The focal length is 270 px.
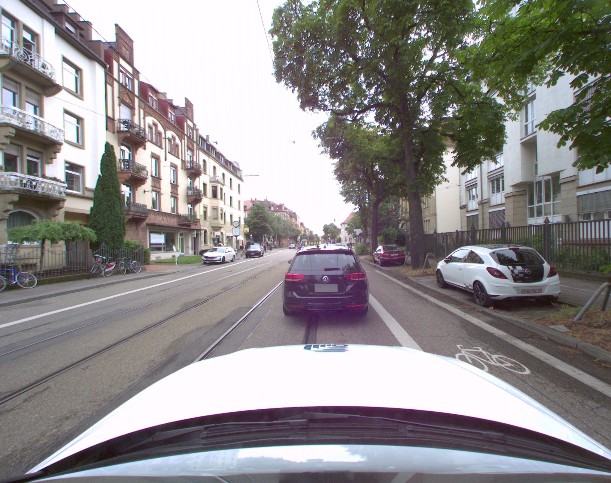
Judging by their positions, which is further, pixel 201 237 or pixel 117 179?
pixel 201 237

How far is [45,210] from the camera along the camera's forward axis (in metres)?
17.7

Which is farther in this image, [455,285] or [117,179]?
[117,179]

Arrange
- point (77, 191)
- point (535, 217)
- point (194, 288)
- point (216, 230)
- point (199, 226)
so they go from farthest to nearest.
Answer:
point (216, 230)
point (199, 226)
point (77, 191)
point (535, 217)
point (194, 288)

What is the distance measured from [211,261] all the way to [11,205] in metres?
11.7

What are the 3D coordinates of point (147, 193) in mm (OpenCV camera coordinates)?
(-15500, -4711, 27767)

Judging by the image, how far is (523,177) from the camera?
18386 mm

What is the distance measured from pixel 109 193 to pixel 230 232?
35615 mm

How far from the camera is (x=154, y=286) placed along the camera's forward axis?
36.8ft

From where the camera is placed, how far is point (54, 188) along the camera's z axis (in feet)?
56.1

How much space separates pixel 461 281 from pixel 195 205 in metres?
36.4

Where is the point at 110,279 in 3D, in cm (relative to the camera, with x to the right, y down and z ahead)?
(-936, 179, 1376)

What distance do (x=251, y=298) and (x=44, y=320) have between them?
4.39 metres

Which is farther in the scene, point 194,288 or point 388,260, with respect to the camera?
point 388,260

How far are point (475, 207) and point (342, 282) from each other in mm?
26253

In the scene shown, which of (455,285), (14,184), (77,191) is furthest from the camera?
(77,191)

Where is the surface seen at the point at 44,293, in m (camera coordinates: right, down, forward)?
(-8.76, 1.73, 9.74)

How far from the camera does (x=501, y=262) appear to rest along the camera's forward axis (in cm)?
609

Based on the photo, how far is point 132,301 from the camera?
8.04 metres

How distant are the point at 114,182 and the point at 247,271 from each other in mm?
9141

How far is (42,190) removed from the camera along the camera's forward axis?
17631mm

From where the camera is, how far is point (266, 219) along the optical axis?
77410mm

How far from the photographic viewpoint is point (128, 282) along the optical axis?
12880 millimetres
